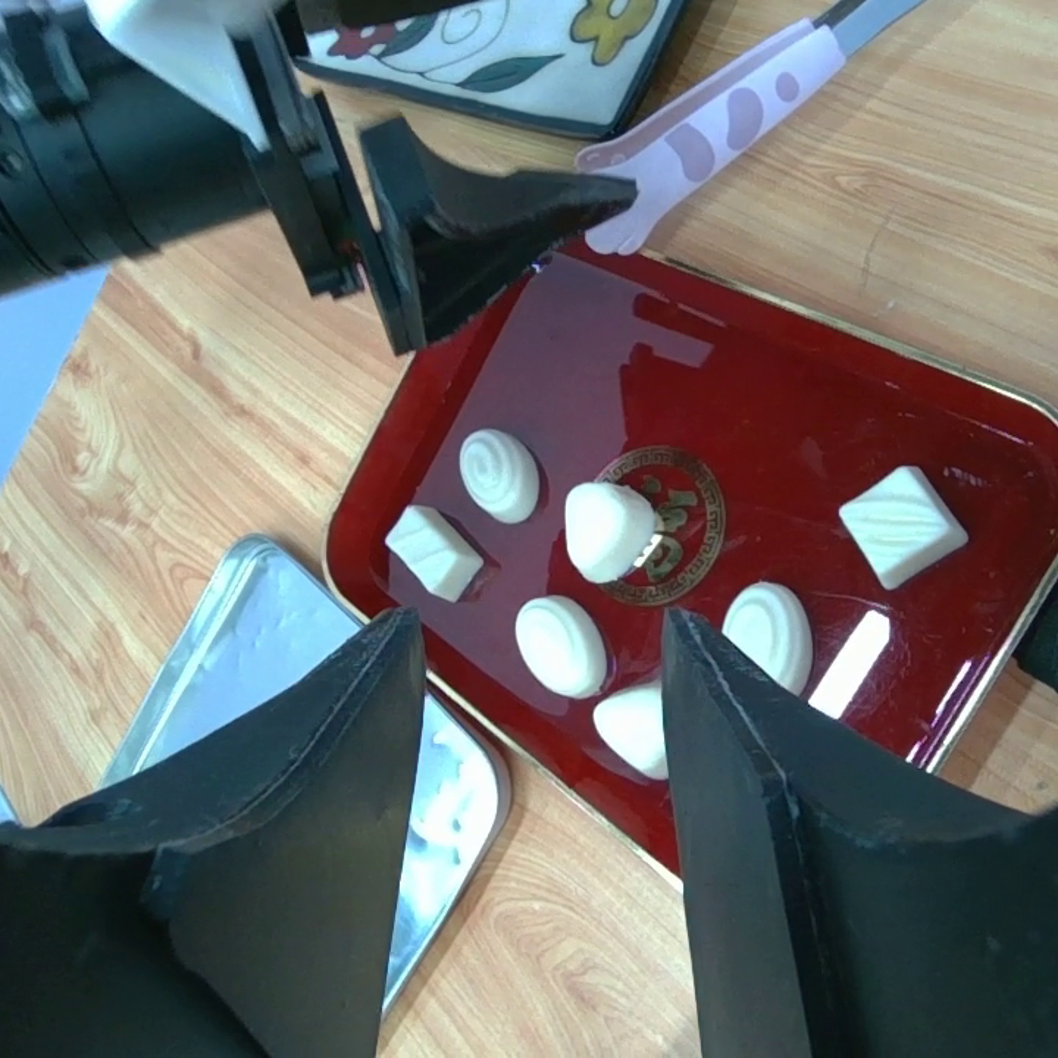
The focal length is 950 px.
**Question:** In the picture, is moving to the red tray @ x=760, y=407 from the centre a move away from or towards the right edge?
**Answer:** towards

**Question:** If someone looks at a mirrored copy of this photo, which side, right or left, should they search for the red tray @ x=760, y=407?
**Answer:** left

